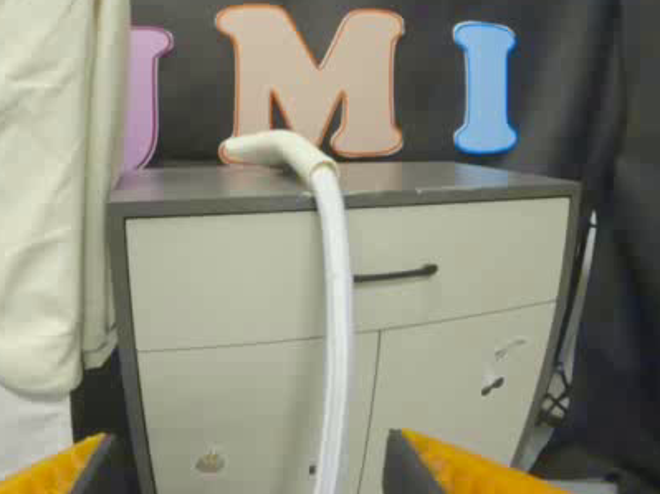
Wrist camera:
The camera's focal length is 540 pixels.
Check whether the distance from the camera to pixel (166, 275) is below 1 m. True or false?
True
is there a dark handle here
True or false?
True
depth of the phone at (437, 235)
No phone in view, so I can't say.
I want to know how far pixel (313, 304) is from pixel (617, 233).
1.038 m
